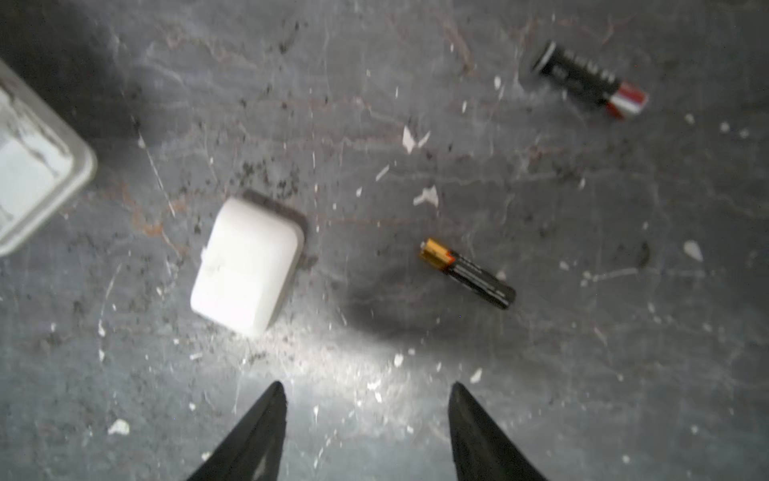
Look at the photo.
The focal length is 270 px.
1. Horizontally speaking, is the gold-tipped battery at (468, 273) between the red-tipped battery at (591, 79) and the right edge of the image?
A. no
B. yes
A. no
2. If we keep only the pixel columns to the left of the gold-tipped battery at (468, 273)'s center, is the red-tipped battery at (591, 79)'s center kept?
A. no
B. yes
A. no
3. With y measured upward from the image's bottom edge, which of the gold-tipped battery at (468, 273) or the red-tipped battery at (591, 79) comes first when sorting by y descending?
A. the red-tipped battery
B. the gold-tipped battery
A. the red-tipped battery
